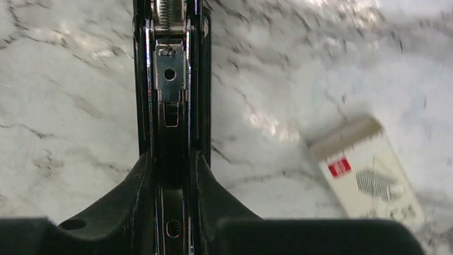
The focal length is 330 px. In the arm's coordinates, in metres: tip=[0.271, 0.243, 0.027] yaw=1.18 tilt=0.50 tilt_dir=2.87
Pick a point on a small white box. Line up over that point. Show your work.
Small white box: at (361, 167)
Spot straight below the gripper: (174, 162)
Gap right in the image ≈ 0.082 m
Gap up in the image ≈ -0.001 m
Image right, in the arm's axes = (cos(yaw), sin(yaw)) = (cos(1.18), sin(1.18)) = (0.381, 0.925)
Image up, in the arm's axes = (-sin(yaw), cos(yaw)) = (-0.925, 0.381)
Move = gap right × image right + gap up × image up = 0.082 × (0.381, 0.925) + (-0.001) × (-0.925, 0.381) = (0.032, 0.075) m
Goal = tip + move = (0.271, 0.243) + (0.032, 0.075) = (0.303, 0.318) m
Distance to move = √(0.032² + 0.075²) = 0.082 m
Lined up to begin with (within 0.02 m)? 0.082 ≥ 0.02, so no
